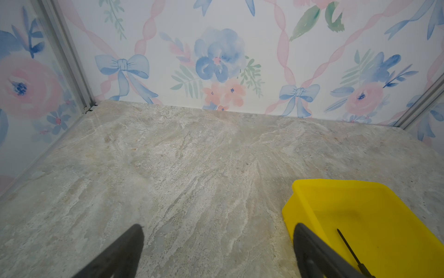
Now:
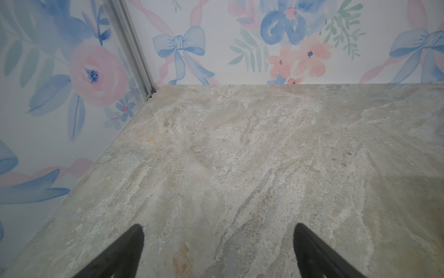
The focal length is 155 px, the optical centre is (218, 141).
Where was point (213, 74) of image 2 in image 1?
[156, 95]
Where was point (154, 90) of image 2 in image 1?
[94, 103]
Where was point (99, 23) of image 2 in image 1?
[31, 36]
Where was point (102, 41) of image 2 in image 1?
[33, 53]
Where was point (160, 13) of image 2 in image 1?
[104, 37]
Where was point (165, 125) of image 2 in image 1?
[106, 141]
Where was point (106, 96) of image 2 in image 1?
[35, 109]
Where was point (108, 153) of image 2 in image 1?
[39, 168]
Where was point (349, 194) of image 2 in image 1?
[242, 190]
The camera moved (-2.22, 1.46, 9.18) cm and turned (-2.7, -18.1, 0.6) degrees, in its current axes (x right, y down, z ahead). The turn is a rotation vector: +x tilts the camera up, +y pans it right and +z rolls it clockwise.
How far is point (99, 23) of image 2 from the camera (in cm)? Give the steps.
Match in image 1: (31, 36)
Lens distortion: small, but non-square pixels can throw off triangulation
Estimated depth: about 33.2 cm
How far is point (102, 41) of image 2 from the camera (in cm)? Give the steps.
Match in image 1: (33, 53)
Lens distortion: small, but non-square pixels can throw off triangulation
Estimated depth: about 33.9 cm
